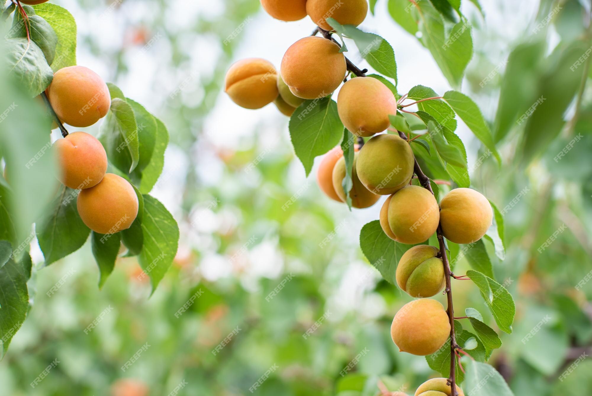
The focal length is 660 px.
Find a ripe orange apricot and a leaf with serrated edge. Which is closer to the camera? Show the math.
Ripe orange apricot: at (78, 96), depth: about 46.3 cm
Leaf with serrated edge: at (315, 129), depth: about 54.3 cm
Depths: 46.3 < 54.3
Closer to the camera: ripe orange apricot
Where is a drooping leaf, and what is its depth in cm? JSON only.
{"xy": [157, 240], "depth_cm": 55.2}
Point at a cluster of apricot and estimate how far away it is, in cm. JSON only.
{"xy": [89, 152], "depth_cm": 46.2}
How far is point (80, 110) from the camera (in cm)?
47.0
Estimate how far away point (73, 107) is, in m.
0.468
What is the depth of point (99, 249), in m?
0.541
